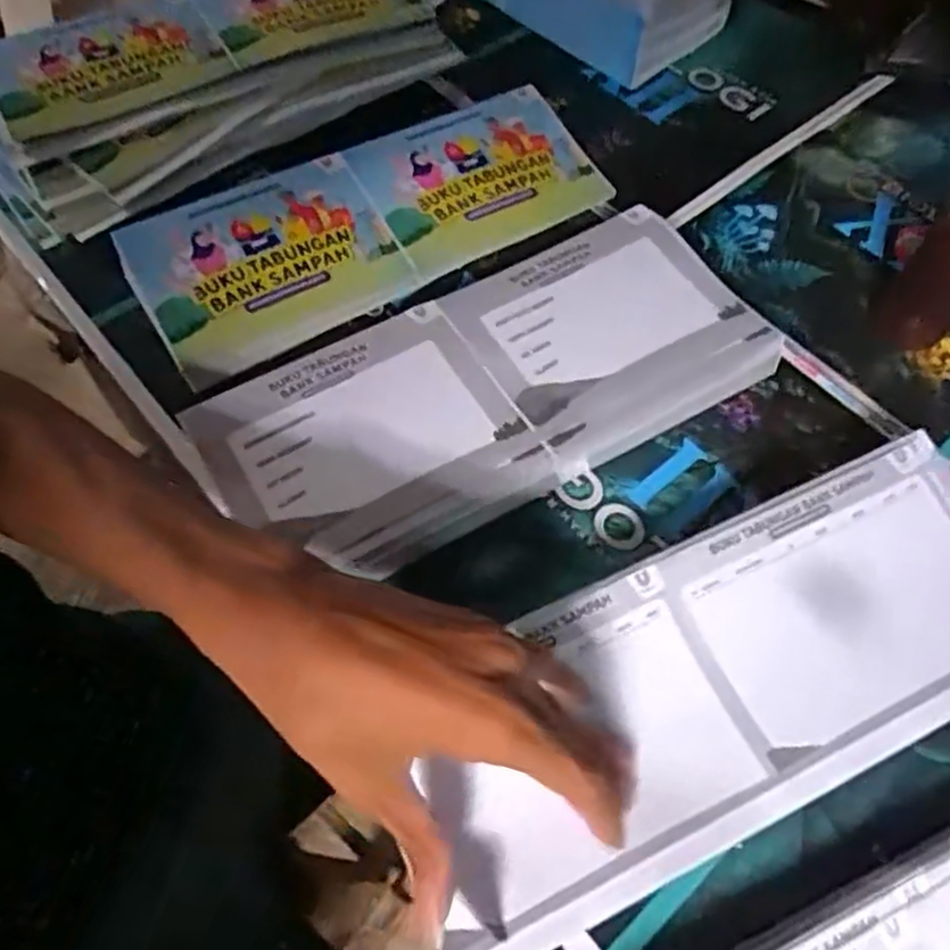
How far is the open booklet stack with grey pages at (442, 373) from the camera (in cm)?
42.6
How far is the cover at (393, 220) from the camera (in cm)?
50.3
